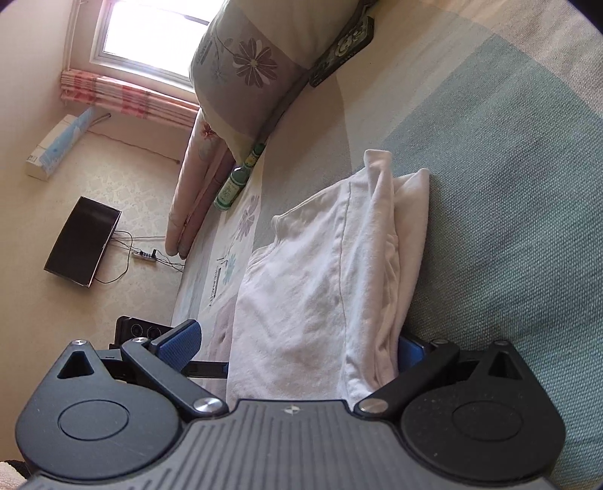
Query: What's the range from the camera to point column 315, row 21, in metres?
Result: 0.349 metres
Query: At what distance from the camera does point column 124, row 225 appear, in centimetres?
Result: 211.5 centimetres
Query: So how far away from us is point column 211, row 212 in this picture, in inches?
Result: 43.8 inches
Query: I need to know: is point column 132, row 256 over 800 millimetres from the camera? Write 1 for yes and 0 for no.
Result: 1
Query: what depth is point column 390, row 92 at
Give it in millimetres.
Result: 214 millimetres
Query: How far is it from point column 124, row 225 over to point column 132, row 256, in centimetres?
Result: 30.7 centimetres
